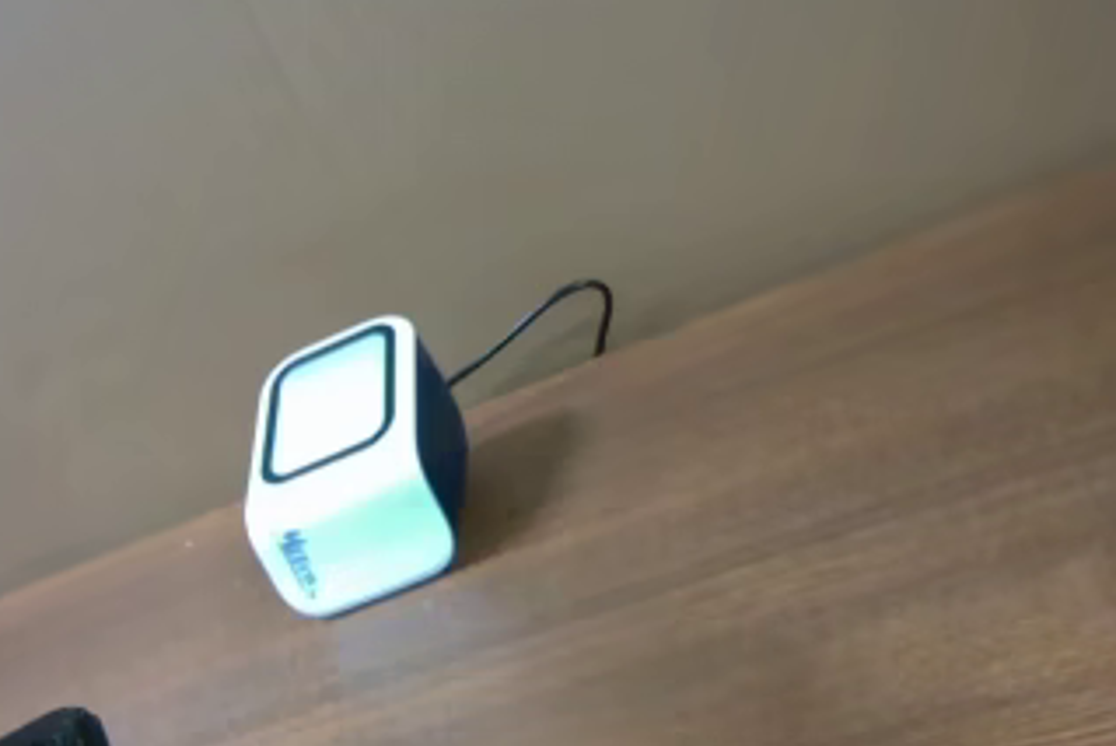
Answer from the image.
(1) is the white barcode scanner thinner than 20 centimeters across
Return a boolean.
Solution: True
